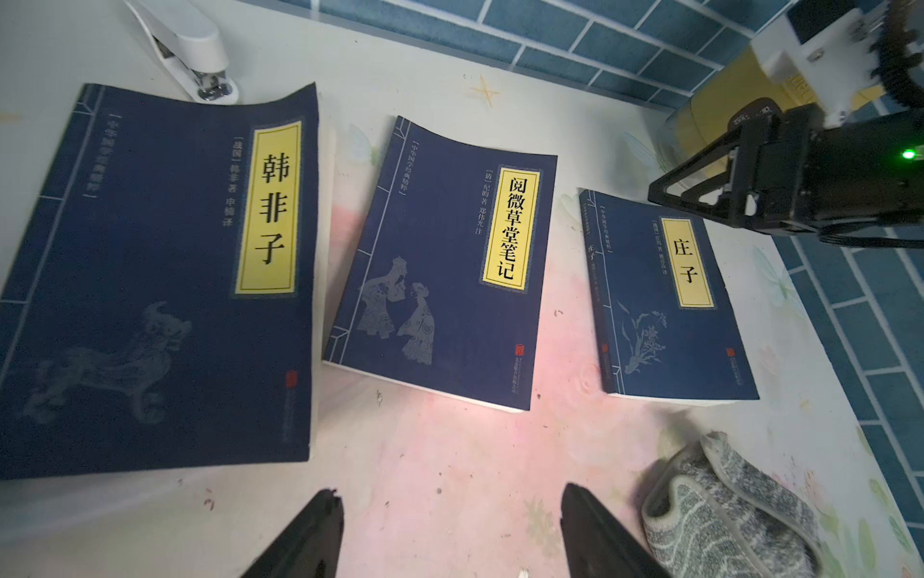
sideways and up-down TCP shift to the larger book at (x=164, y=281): Left by 5 in and up by 1 in.
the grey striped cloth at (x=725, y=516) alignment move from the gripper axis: Right by 8 in and down by 6 in.
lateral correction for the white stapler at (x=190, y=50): Left by 5 in.
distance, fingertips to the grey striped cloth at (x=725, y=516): 10 in.
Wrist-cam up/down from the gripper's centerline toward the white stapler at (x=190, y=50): Up.
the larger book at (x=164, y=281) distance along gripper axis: 3 in.
